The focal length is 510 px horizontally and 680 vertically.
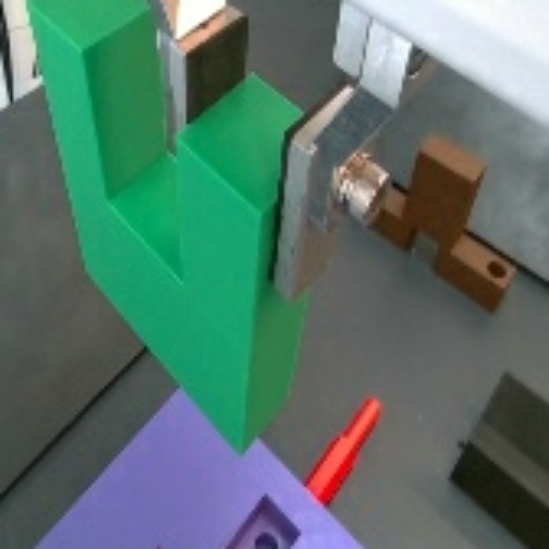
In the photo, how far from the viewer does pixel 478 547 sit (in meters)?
0.423

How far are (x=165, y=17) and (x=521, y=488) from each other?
0.389 metres

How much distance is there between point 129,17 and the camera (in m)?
0.166

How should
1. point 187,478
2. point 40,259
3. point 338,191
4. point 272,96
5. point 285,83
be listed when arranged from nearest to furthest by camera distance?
point 338,191 < point 272,96 < point 187,478 < point 40,259 < point 285,83

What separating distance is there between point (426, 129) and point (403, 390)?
0.890ft

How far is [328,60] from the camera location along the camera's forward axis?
2.223 ft

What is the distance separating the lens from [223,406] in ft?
0.618

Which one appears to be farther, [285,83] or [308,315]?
[285,83]

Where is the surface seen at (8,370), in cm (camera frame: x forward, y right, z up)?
(40.9, -22.6, -6.1)

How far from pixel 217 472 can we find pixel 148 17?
10.69 inches

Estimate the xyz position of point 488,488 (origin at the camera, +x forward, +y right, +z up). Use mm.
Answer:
(427, 174, -132)

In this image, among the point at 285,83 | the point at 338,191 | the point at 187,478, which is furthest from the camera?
the point at 285,83

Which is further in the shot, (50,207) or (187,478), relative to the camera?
(50,207)

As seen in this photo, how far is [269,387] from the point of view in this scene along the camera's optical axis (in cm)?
18.7

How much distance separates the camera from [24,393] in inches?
16.41

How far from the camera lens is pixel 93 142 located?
0.175 metres

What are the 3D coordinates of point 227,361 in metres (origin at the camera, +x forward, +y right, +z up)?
(0.172, -0.016, -0.022)

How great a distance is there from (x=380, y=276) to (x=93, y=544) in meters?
0.372

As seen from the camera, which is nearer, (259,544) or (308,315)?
(259,544)

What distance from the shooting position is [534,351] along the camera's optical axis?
0.542 m

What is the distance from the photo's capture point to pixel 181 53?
13.2 centimetres

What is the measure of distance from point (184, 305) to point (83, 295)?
31.7cm

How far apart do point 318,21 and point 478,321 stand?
33.6cm
